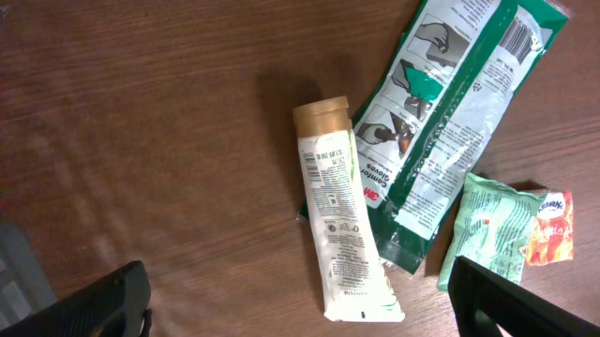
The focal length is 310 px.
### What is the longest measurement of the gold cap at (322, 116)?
43 mm

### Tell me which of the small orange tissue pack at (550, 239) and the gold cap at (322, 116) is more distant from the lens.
the small orange tissue pack

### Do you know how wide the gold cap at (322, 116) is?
25 mm

